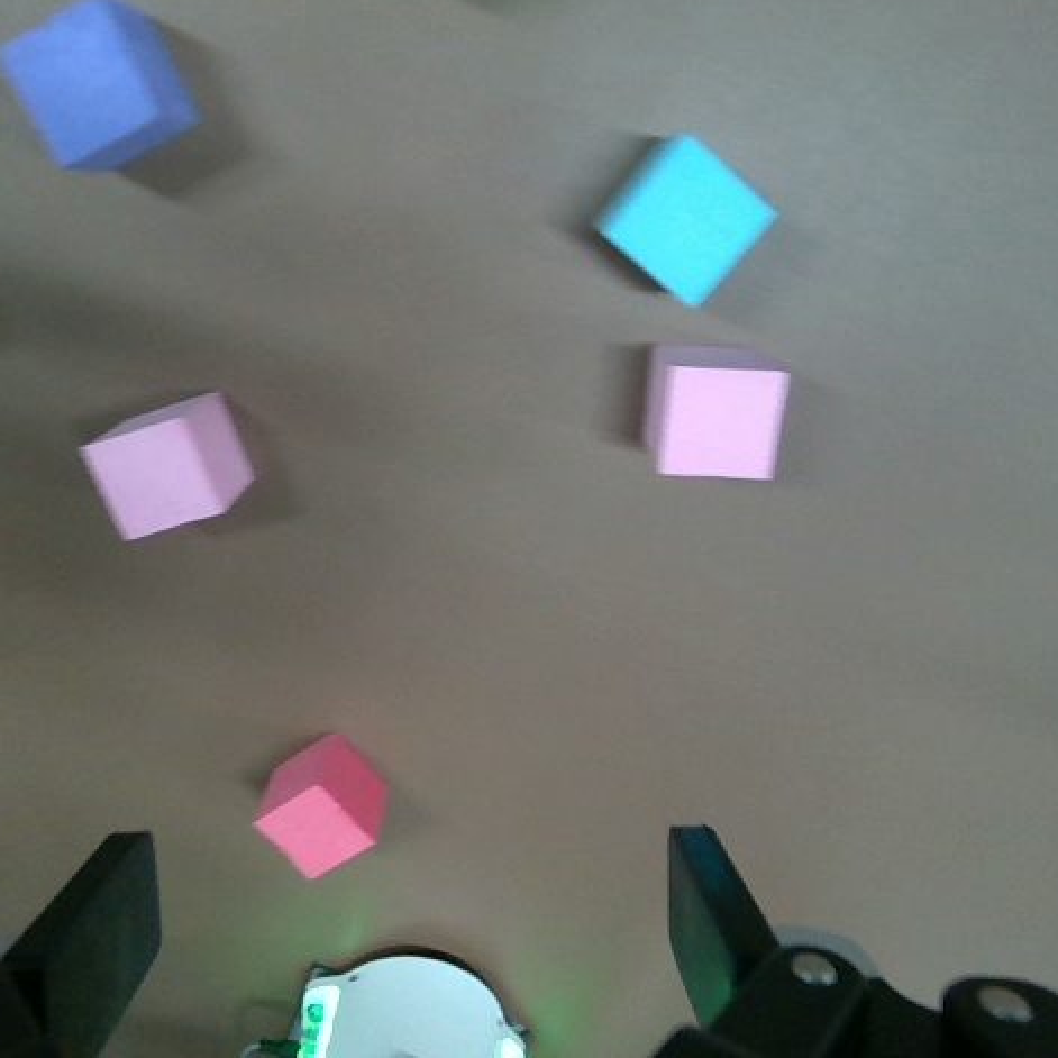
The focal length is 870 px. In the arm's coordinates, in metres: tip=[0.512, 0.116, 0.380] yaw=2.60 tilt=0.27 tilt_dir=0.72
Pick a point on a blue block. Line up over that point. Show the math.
Blue block: at (683, 216)
Going straight down, the gripper lands at: (499, 388)
Gap right in the image ≈ 0.091 m
Gap up in the image ≈ 0.099 m
Image right, in the arm's axes = (cos(yaw), sin(yaw)) = (cos(2.60), sin(2.60)) = (-0.857, 0.516)
Image up, in the arm's axes = (-sin(yaw), cos(yaw)) = (-0.516, -0.857)
Move = gap right × image right + gap up × image up = 0.091 × (-0.857, 0.516) + 0.099 × (-0.516, -0.857) = (-0.129, -0.038) m
Target = tip + move = (0.512, 0.116) + (-0.129, -0.038) = (0.383, 0.078) m
Length of the move = √((-0.129)² + (-0.038)²) = 0.134 m
Lined up already (within 0.02 m)? 0.134 ≥ 0.02, so no
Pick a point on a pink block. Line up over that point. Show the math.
Pink block: at (169, 468)
Going straight down, the gripper lands at: (499, 388)
Gap right in the image ≈ -0.183 m
Gap up in the image ≈ -0.033 m
Image right, in the arm's axes = (cos(yaw), sin(yaw)) = (cos(2.60), sin(2.60)) = (-0.857, 0.516)
Image up, in the arm's axes = (-sin(yaw), cos(yaw)) = (-0.516, -0.857)
Move = gap right × image right + gap up × image up = -0.183 × (-0.857, 0.516) + (-0.033) × (-0.516, -0.857) = (0.174, -0.066) m
Target = tip + move = (0.512, 0.116) + (0.174, -0.066) = (0.686, 0.050) m
Length of the move = √(0.174² + (-0.066)²) = 0.186 m
Lined up already (within 0.02 m)? 0.186 ≥ 0.02, so no
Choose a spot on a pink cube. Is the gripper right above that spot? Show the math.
Pink cube: at (324, 800)
Going straight down, the gripper lands at: (499, 388)
Gap right in the image ≈ -0.112 m
Gap up in the image ≈ -0.262 m
Image right, in the arm's axes = (cos(yaw), sin(yaw)) = (cos(2.60), sin(2.60)) = (-0.857, 0.516)
Image up, in the arm's axes = (-sin(yaw), cos(yaw)) = (-0.516, -0.857)
Move = gap right × image right + gap up × image up = -0.112 × (-0.857, 0.516) + (-0.262) × (-0.516, -0.857) = (0.231, 0.167) m
Target = tip + move = (0.512, 0.116) + (0.231, 0.167) = (0.743, 0.283) m
Length of the move = √(0.231² + 0.167²) = 0.285 m
Lined up (within 0.02 m)? 0.285 ≥ 0.02, so no
